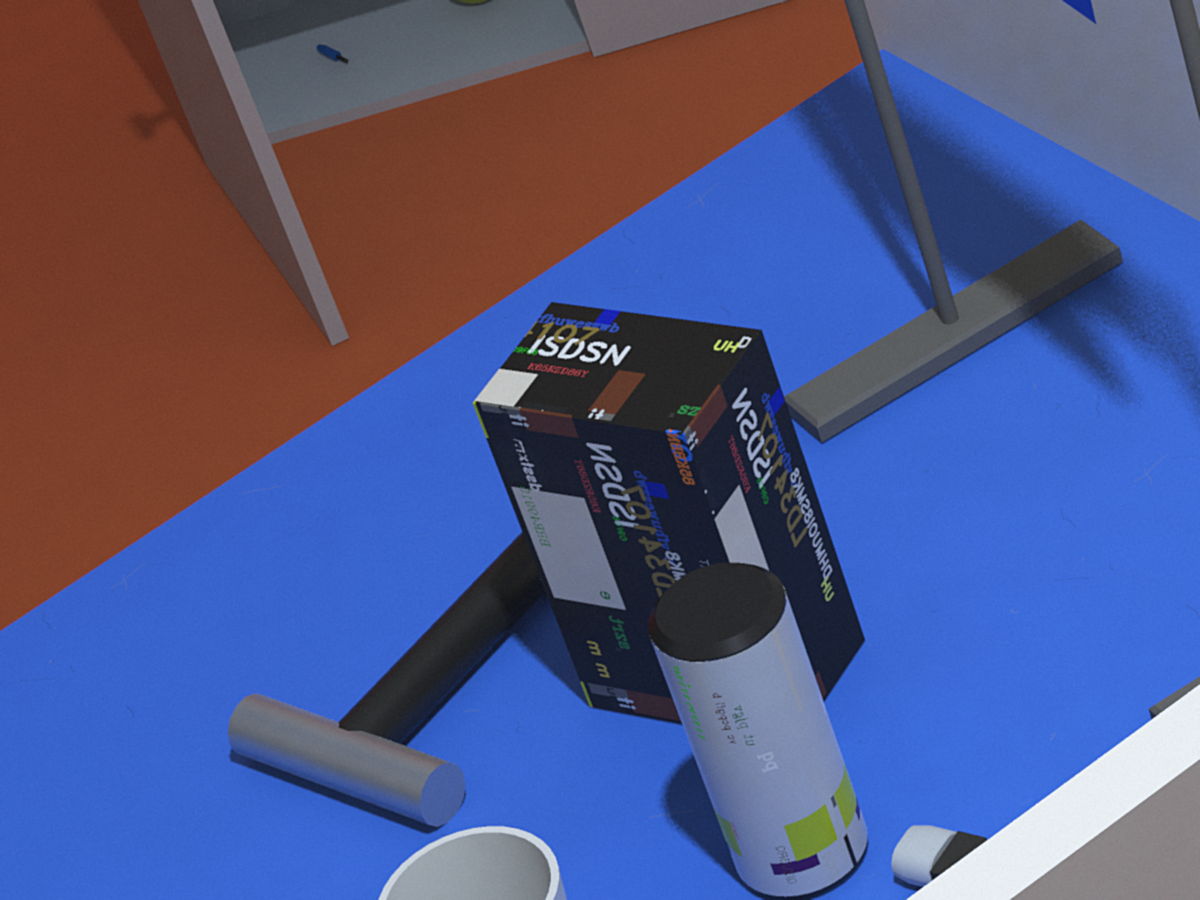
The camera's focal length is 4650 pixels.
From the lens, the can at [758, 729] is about 5.7 feet away.
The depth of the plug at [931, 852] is 5.8 feet.
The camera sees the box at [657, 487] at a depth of 5.9 feet.
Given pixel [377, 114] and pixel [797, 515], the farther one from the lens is pixel [377, 114].
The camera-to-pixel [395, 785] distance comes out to 6.1 feet.
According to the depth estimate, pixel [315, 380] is 11.3 feet from the camera.
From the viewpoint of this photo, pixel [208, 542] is 6.8 feet away.
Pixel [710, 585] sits 5.7 feet from the camera.
